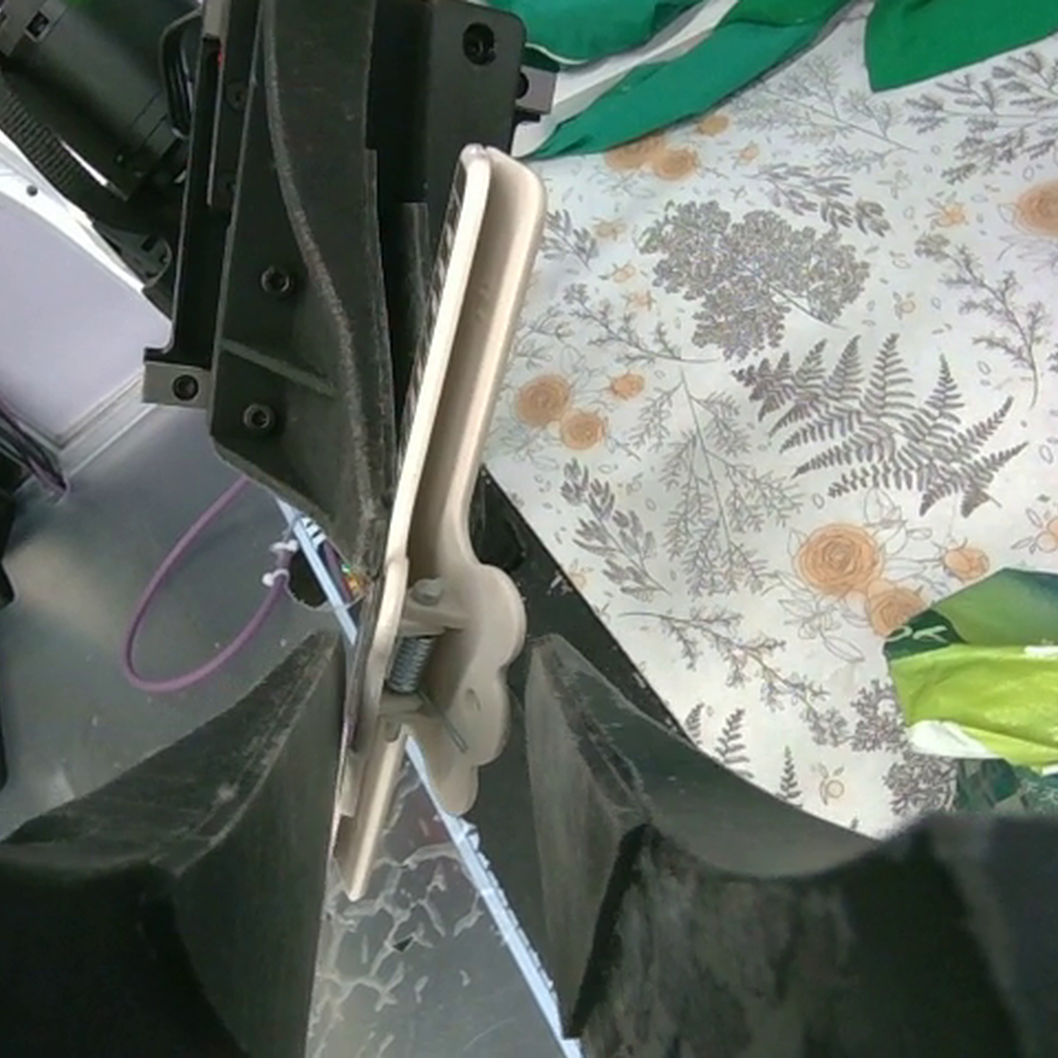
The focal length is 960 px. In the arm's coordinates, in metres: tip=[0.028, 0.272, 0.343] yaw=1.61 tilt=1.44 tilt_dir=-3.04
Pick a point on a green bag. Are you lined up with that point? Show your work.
Green bag: pixel (1056, 671)
Where the gripper would land if lowered straight down: (448, 668)
Offset right in the picture ≈ 0.105 m
Offset up in the picture ≈ 0.038 m
Picture right, in the arm's axes = (cos(yaw), sin(yaw)) = (cos(1.61), sin(1.61)) = (-0.039, 0.999)
Picture up, in the arm's axes = (-sin(yaw), cos(yaw)) = (-0.999, -0.039)
Move = offset right × picture right + offset up × picture up = 0.105 × (-0.039, 0.999) + 0.038 × (-0.999, -0.039) = (-0.042, 0.103) m
New position = tip + move = (0.028, 0.272) + (-0.042, 0.103) = (-0.014, 0.375) m
Length of the move = √((-0.042)² + 0.103²) = 0.111 m
Lined up (within 0.02 m)? 0.111 ≥ 0.02, so no
